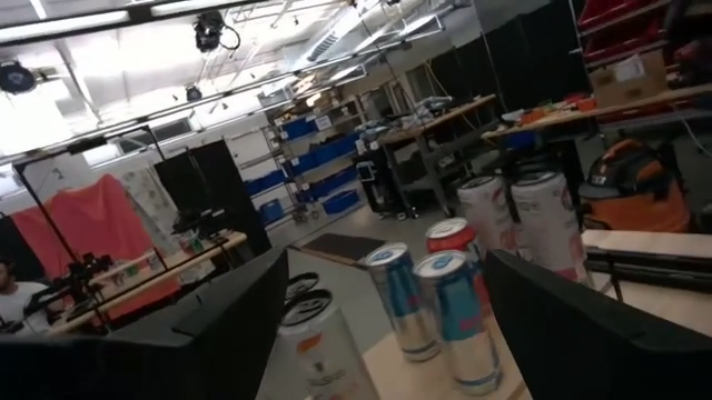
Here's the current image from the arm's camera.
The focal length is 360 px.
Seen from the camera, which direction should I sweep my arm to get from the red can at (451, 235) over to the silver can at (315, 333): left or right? left
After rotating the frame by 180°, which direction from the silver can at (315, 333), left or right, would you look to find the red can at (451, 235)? left
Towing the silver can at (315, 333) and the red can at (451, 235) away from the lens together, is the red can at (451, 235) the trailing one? no
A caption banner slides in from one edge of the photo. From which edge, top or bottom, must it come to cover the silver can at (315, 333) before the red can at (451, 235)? bottom
